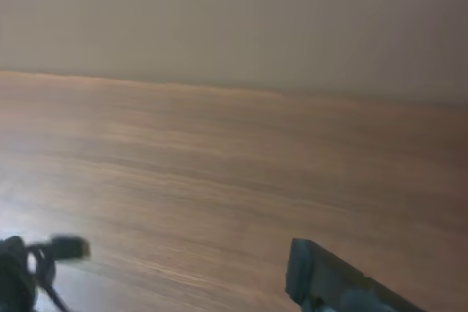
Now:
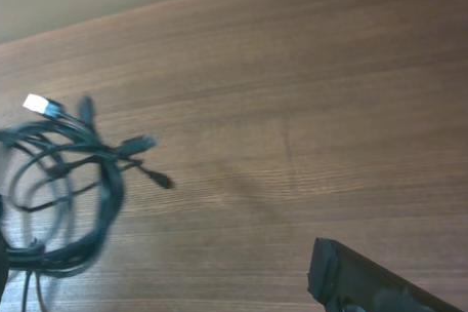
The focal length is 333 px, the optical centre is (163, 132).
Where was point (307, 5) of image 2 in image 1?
[372, 138]
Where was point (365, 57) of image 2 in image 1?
[418, 206]
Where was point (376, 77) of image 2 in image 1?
[426, 229]
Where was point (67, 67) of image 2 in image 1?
[139, 118]
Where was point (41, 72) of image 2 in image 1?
[115, 114]
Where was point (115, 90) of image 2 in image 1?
[177, 154]
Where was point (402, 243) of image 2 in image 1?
out of view
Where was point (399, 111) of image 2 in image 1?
[445, 270]
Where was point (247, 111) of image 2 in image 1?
[294, 216]
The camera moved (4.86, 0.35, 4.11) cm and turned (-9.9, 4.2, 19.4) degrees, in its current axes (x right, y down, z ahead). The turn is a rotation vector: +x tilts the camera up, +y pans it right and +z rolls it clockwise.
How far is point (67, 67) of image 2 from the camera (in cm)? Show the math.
Same point in image 1: (139, 118)
Lens distortion: small
Without the rotation = (139, 118) rotated by (9.9, -4.2, -19.4) degrees = (101, 73)
Parallax in x = 101 - 67 = 34 px
Pixels from centre = 101 - 163 = -62 px
Depth = (focal length * move right - pixels from centre * move ahead) / parallax = (333 * 4.86 - (-62) * 4.11) / 34 = (1618.38 - (-254.82)) / 34 = 1873.2 / 34 = 55.1 cm
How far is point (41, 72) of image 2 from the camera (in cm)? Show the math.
Same point in image 1: (115, 114)
Lens distortion: small
Without the rotation = (115, 114) rotated by (9.9, -4.2, -19.4) degrees = (76, 78)
Parallax in x = 76 - 41 = 35 px
Pixels from centre = 76 - 163 = -87 px
Depth = (focal length * move right - pixels from centre * move ahead) / parallax = (333 * 4.86 - (-87) * 4.11) / 35 = (1618.38 - (-357.57)) / 35 = 1975.95 / 35 = 56.5 cm
